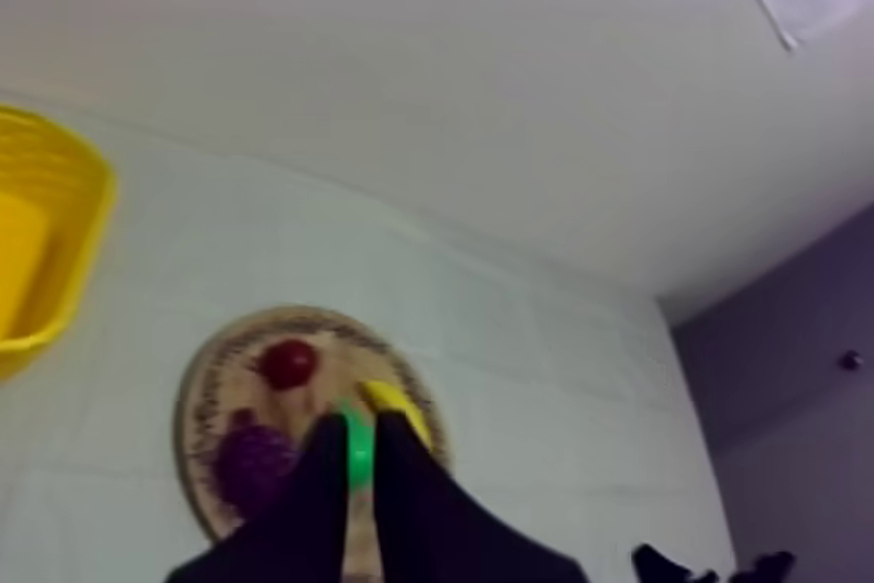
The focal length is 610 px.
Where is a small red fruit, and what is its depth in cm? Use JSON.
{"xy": [287, 365], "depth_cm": 60.7}
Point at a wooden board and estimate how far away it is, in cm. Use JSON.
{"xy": [226, 387], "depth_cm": 58.9}
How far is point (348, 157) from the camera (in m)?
0.81
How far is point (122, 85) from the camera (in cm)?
64.7
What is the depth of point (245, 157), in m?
0.78
